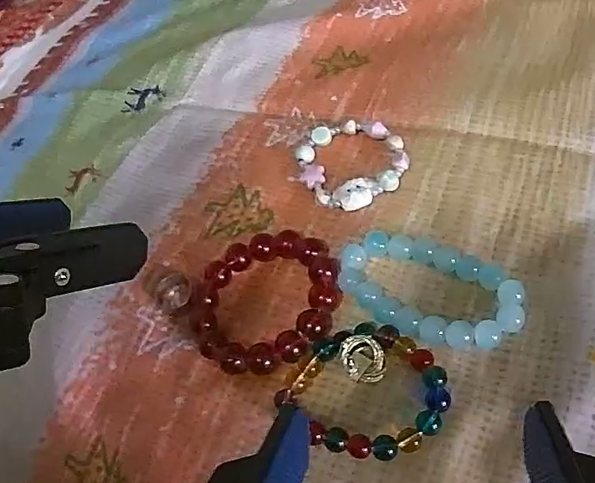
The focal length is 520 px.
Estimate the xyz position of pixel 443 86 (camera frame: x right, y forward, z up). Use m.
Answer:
(0.082, 0.288, 0.093)

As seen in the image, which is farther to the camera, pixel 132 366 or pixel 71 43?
pixel 71 43

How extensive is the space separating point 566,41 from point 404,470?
28.1cm

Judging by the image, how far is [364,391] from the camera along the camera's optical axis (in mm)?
194

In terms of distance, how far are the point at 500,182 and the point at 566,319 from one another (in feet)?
0.262

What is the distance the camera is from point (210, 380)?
8.62 inches

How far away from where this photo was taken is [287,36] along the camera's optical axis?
1.210ft

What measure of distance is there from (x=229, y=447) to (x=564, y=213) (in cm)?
18.1

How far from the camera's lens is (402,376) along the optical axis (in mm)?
193

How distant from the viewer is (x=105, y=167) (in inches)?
13.24

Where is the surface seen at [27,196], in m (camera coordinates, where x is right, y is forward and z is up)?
(-0.209, 0.355, 0.038)

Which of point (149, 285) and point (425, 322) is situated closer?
point (425, 322)

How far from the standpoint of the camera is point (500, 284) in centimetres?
20.2

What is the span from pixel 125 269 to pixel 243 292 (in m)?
0.089

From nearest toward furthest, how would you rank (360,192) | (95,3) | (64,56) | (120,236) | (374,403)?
(120,236), (374,403), (360,192), (64,56), (95,3)

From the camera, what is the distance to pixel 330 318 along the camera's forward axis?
218mm

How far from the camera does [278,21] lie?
1.276 ft

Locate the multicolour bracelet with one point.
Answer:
(372,396)
